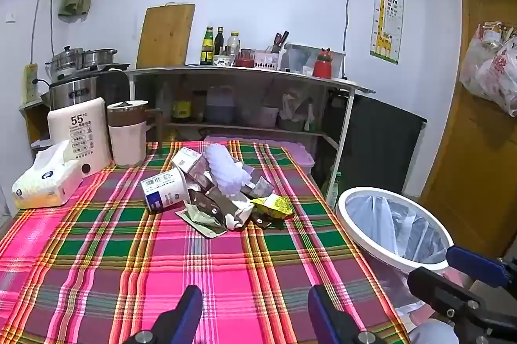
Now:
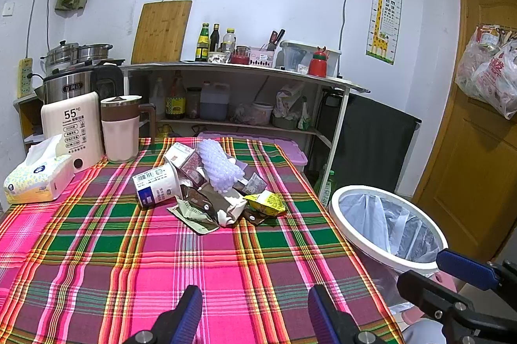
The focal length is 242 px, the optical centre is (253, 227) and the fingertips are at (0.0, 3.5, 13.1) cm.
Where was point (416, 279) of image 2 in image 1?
[427, 277]
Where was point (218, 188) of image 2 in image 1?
[226, 192]
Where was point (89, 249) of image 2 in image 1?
[98, 253]
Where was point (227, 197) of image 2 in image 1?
[235, 201]
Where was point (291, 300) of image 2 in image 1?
[299, 302]
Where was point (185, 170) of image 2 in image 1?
[193, 174]
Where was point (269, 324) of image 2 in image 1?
[276, 326]
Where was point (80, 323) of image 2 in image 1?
[91, 326]
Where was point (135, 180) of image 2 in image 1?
[143, 185]
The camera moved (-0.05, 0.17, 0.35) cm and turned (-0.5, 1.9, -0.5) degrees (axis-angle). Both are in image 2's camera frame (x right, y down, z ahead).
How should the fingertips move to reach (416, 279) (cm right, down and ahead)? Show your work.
Same point in image 1: (427, 277)
Lens distortion: too large to triangulate
Depth ~ 11.5 cm
Right of the camera ~ 9.5 cm
Down from the camera ~ 3.0 cm
From the fingertips = (right, down, depth) - fingertips = (9.5, 3.0, 11.5) - (0.0, 3.5, 13.1) = (9.5, -0.5, -1.6) cm
Between the fingers? no
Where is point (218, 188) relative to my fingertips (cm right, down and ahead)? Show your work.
Same point in image 1: (226, 192)
Lens distortion: small
Corrected for the turn = (226, 192) rotated by (0.5, -1.9, 0.5) degrees = (218, 189)
Shift in y = 189 - 188 = 1 px, too small to triangulate
Depth ~ 28.0 cm
Right of the camera ~ -4.1 cm
Down from the camera ~ -4.7 cm
From the fingertips = (right, down, depth) - fingertips = (-4.1, -4.7, 28.0) - (0.0, 3.5, 13.1) = (-4.1, -8.2, 14.9) cm
Between the fingers? no
